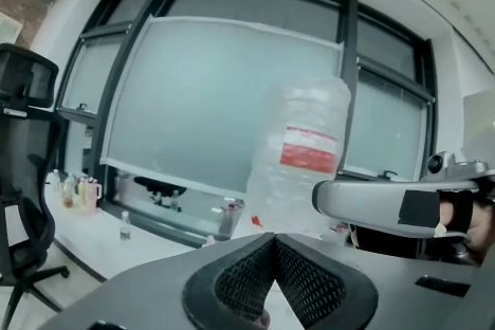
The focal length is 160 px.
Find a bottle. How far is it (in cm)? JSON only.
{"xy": [300, 144], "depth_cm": 39.3}
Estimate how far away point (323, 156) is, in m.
0.40
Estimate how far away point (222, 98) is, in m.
0.98
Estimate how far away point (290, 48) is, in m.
1.00
